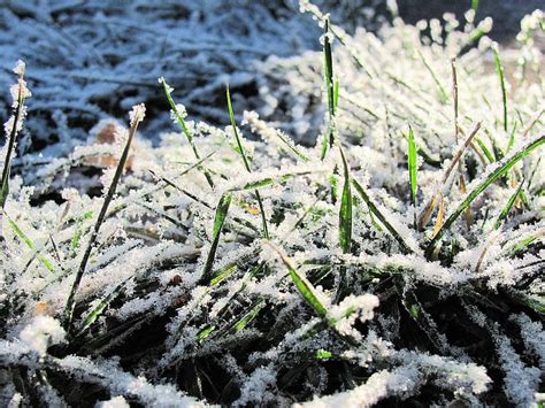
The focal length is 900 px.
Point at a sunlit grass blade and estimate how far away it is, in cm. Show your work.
Position in the image: (102, 215)
Endpoints: (66, 328), (141, 105)
Size in pixels = sqrt((141 - 66)^2 + (328 - 105)^2) = 235 px
Real size: about 6.0 cm
Distance = focal length * real size / size in pixels = 900 * 6.0 / 235 = 23.0 cm
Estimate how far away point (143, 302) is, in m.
0.258
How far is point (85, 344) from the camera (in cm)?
24.5
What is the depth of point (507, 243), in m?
0.257
